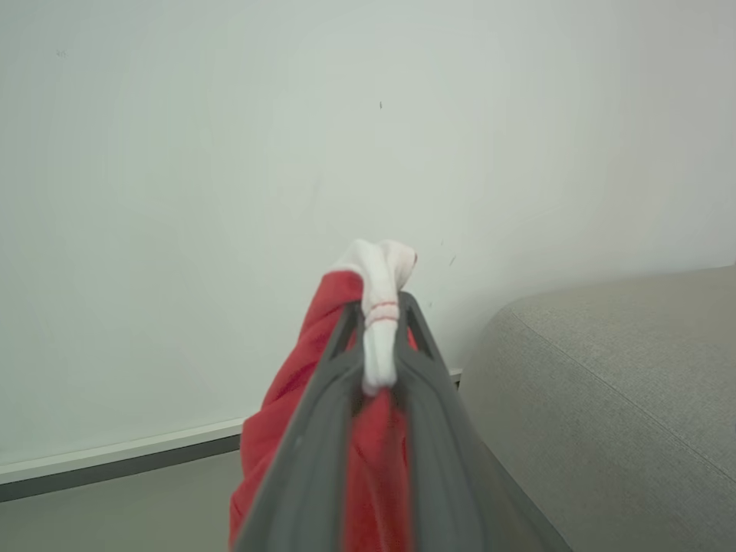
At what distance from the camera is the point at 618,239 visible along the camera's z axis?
0.849 meters

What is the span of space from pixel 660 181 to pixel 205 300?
3.219 feet

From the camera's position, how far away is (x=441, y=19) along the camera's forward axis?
1.652 ft

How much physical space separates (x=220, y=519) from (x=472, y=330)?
56.8 centimetres

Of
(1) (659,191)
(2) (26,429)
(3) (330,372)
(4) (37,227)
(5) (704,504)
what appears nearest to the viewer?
(3) (330,372)

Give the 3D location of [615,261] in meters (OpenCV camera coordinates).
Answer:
(0.603, -0.035, 0.875)

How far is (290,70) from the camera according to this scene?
0.464 metres

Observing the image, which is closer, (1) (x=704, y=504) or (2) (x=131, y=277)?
(1) (x=704, y=504)

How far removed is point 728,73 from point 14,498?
1.535 m

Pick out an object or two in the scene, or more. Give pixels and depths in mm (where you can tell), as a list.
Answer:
- seat [612, 398]: 433 mm
- red garment [278, 438]

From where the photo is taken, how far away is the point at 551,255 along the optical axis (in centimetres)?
78.3

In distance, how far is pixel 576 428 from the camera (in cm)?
45.1

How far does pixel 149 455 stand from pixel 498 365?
0.594m

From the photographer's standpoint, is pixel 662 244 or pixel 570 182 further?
pixel 662 244

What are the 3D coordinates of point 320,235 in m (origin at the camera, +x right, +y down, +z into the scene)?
(-0.070, -0.060, 0.566)

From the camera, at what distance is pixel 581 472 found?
0.437 metres

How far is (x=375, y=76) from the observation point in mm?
503

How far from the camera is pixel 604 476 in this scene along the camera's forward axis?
414mm
